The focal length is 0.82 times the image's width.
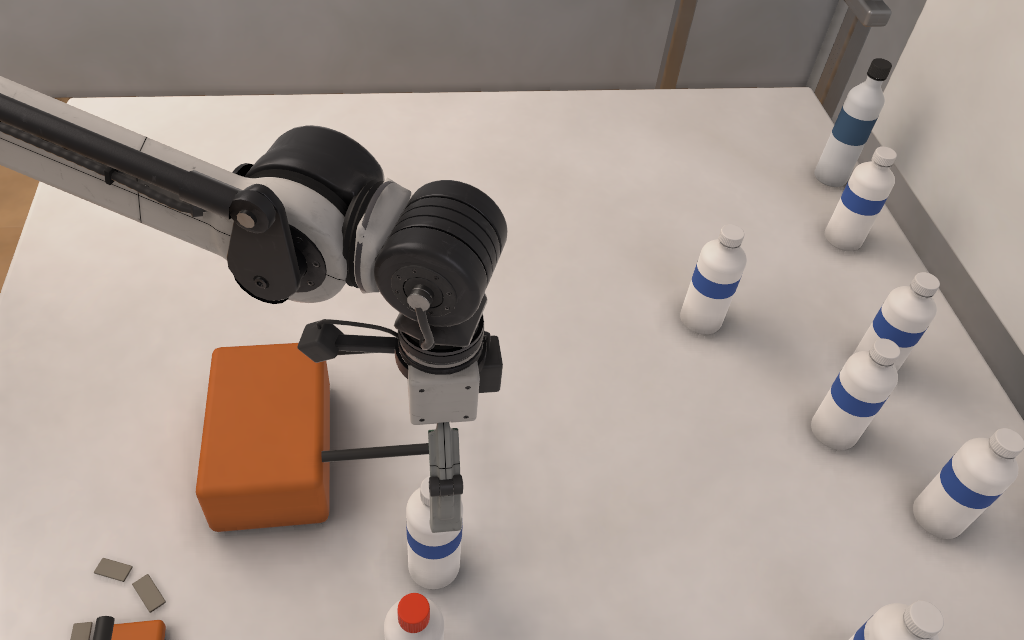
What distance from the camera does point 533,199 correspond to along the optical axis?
133.7 centimetres

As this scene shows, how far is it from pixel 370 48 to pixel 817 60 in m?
1.537

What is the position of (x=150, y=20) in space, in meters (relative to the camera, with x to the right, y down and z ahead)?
(-1.077, -0.892, 2.503)

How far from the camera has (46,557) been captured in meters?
0.894

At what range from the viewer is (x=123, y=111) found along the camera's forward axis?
1407mm

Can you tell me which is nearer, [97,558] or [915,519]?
[97,558]

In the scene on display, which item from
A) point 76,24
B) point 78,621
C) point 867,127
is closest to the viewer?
point 78,621

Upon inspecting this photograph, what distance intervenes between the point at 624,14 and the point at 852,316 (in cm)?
178.1

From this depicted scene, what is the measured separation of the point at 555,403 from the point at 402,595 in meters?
0.312

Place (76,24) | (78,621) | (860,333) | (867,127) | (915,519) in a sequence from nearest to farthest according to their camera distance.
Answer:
(78,621) < (915,519) < (860,333) < (867,127) < (76,24)

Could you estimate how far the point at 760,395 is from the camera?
3.645 ft

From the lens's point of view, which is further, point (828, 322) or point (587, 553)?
point (828, 322)

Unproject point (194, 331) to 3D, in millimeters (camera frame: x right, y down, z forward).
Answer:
(-420, 15, 1110)

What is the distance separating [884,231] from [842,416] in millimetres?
468

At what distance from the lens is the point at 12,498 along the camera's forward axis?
0.936 m

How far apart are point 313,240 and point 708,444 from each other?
672mm

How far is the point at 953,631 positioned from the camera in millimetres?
916

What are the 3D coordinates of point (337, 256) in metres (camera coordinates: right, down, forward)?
(-0.112, -0.041, 0.540)

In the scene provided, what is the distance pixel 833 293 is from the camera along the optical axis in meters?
1.248

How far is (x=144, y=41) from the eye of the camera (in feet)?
8.365

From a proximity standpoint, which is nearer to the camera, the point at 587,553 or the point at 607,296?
the point at 587,553

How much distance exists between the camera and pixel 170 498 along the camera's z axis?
950mm

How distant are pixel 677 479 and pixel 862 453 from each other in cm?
24.8
